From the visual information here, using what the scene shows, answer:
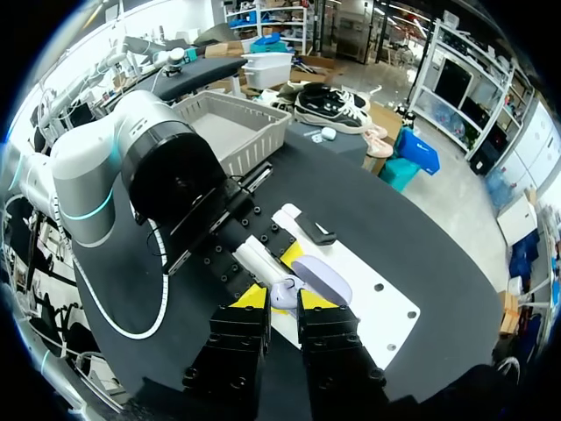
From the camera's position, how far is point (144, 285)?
0.804 feet

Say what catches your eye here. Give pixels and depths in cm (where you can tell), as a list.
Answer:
- open lid (323,281): 10.7 cm
- earbud (282,296)

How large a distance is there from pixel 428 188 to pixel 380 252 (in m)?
1.61

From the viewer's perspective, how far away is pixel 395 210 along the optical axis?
31.4 cm

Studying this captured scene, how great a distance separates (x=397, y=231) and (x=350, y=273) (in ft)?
0.43

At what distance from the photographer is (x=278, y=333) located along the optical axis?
0.725 feet

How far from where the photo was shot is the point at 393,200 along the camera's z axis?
32.5 centimetres

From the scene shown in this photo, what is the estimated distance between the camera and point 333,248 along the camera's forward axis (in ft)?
0.89

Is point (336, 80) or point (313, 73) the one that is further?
point (336, 80)

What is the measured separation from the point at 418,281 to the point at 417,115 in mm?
3113

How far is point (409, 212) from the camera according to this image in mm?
312

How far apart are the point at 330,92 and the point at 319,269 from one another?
703mm

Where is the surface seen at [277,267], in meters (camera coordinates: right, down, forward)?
(-0.010, 0.067, 0.259)

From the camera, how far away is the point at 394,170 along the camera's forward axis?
37.58 inches

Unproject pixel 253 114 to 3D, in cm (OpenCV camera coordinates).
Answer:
(-7.3, -25.3, 38.7)

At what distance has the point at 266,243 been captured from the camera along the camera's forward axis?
14.0 cm

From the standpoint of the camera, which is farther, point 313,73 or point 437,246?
point 313,73

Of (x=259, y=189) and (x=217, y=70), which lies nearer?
(x=259, y=189)
